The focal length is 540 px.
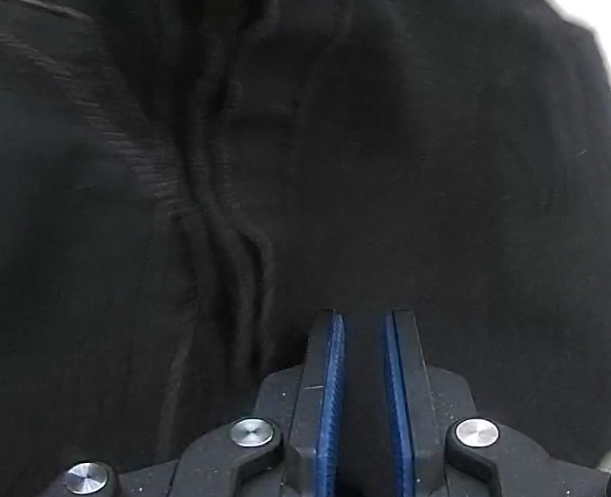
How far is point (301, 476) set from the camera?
7.3 cm

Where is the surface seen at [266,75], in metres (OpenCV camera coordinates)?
(-0.012, -0.048, 0.147)

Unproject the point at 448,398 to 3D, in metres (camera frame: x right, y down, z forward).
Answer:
(0.024, 0.026, 0.089)

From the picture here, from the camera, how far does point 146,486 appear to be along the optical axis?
0.071 metres

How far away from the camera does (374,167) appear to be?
163 millimetres

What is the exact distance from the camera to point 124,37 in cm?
12.4

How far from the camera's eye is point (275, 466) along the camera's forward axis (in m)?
0.077

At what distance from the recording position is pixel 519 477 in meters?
0.065

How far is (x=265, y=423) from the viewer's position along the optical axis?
0.082 meters

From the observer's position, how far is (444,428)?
0.080m

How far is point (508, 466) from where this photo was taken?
6.8cm
